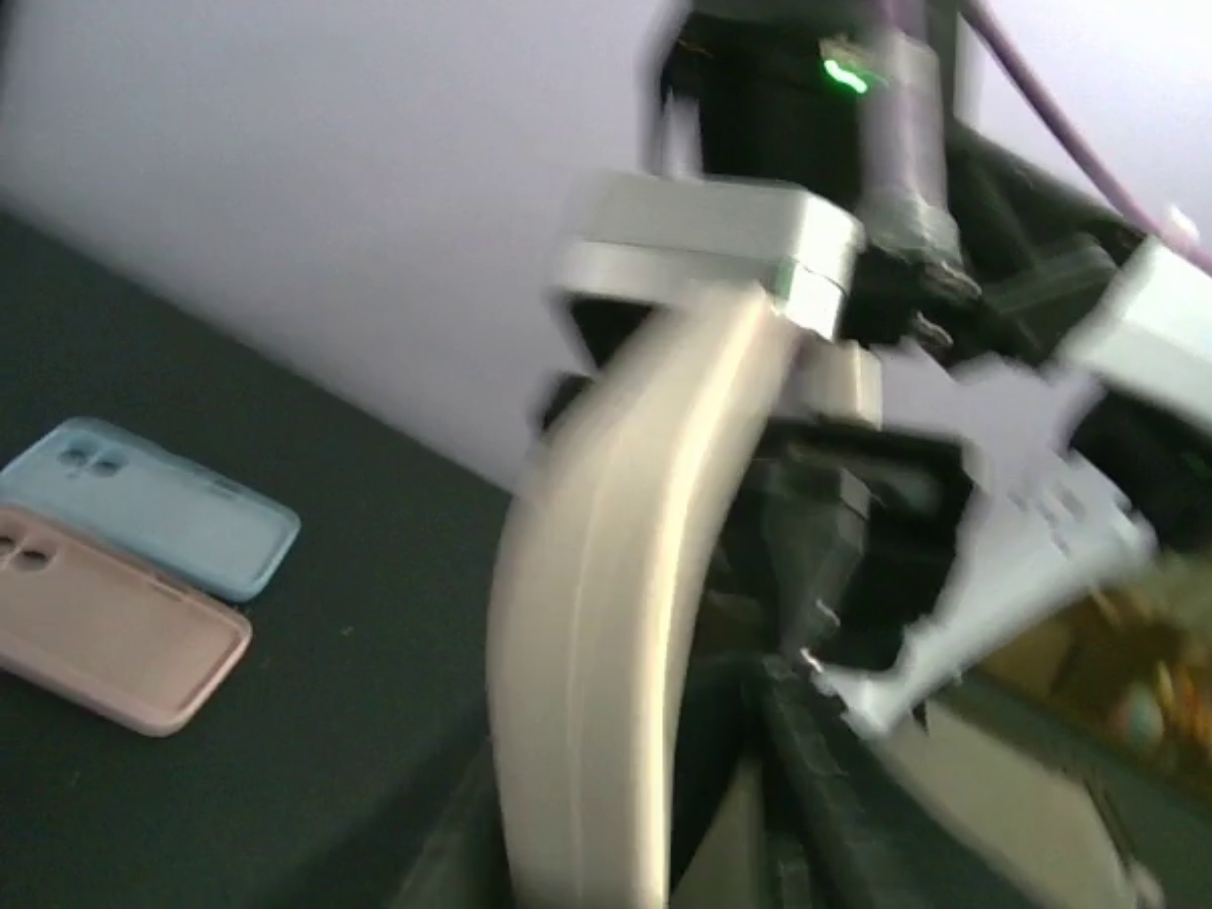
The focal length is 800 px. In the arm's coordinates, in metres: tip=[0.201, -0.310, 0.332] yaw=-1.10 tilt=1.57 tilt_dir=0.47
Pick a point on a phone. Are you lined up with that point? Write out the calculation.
Phone: pixel (136, 647)
Spot straight below the gripper: below the image
Offset right in the image ≈ -0.126 m
Offset up in the image ≈ 0.242 m
Image right, in the arm's axes = (cos(yaw), sin(yaw)) = (cos(-1.10), sin(-1.10)) = (0.454, -0.891)
Image up, in the arm's axes = (-sin(yaw), cos(yaw)) = (0.891, 0.454)
Move = offset right × image right + offset up × image up = -0.126 × (0.454, -0.891) + 0.242 × (0.891, 0.454) = (0.158, 0.222) m
Target = tip + move = (0.201, -0.310) + (0.158, 0.222) = (0.359, -0.088) m
Length of the move = √(0.158² + 0.222²) = 0.272 m
Lined up (within 0.02 m)? 0.272 ≥ 0.02, so no
